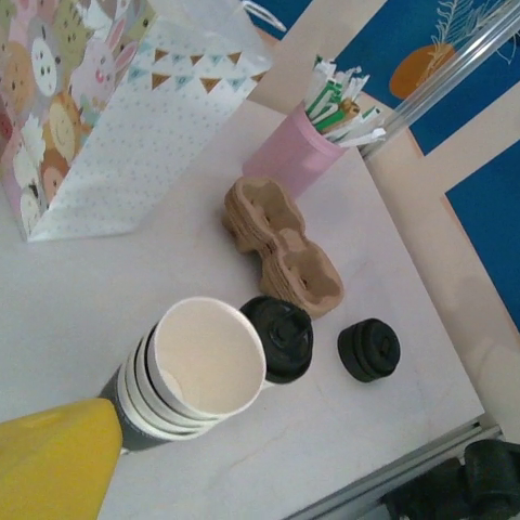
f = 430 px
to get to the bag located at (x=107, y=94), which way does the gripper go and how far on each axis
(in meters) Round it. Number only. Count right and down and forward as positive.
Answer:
-0.16, -0.05, +0.26
